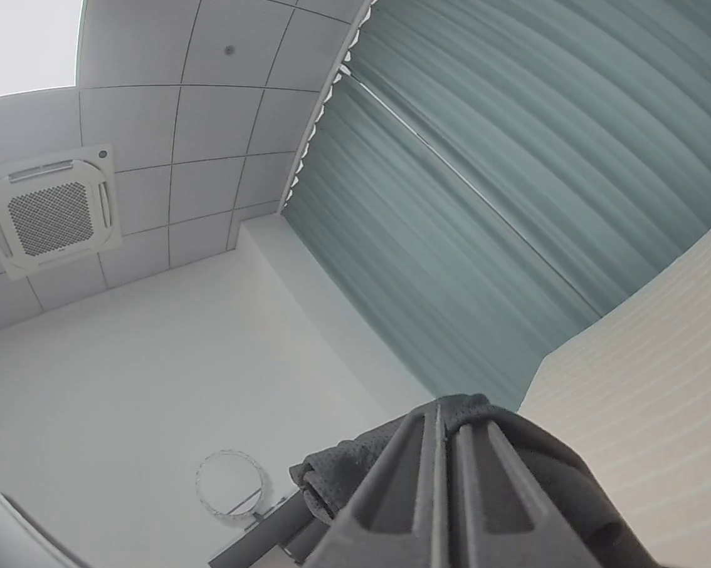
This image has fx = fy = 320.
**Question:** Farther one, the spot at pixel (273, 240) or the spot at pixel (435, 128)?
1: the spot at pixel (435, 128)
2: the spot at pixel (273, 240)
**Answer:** 2

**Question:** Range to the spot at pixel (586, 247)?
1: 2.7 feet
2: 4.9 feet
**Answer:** 2

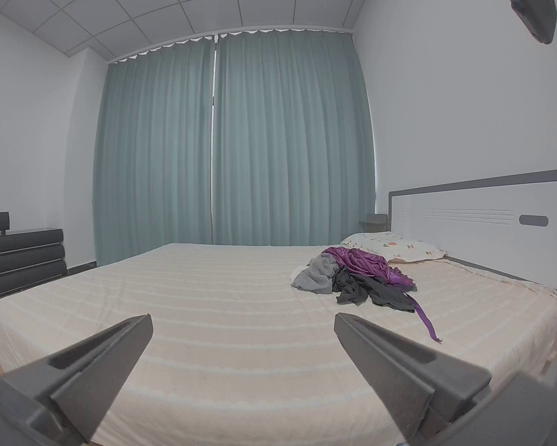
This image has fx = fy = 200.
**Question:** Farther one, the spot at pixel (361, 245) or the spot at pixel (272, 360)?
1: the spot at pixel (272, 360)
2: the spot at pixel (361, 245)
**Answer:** 2

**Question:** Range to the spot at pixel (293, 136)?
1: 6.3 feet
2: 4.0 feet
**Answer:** 1

